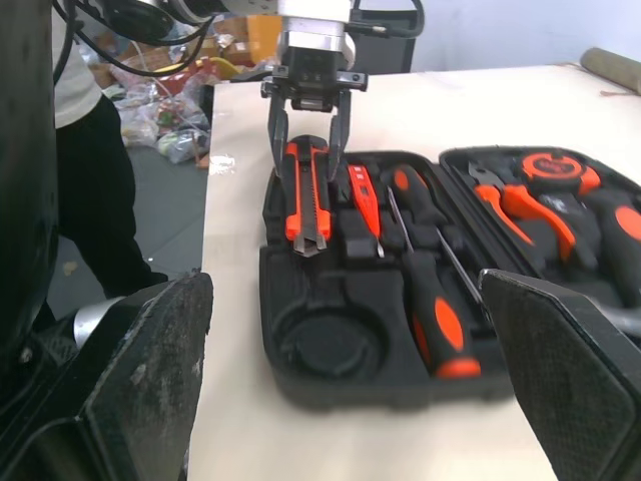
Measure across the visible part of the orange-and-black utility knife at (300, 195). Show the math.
True size ≈ 3.1 cm
Endpoints: (285, 196), (327, 195)
Size in pixels = sqrt((327 - 285)^2 + (196 - 195)^2) = 42 px
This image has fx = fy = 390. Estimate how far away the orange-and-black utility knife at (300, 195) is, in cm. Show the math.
Distance from the camera = focal length * true size / size in pixels = 390 * 3.1 / 42 = 28.8 cm
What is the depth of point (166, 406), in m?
0.068
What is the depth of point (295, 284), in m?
0.235
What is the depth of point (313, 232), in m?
0.251
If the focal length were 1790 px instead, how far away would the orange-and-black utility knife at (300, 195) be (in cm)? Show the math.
Distance from the camera = focal length * true size / size in pixels = 1790 * 3.1 / 42 = 132.1 cm
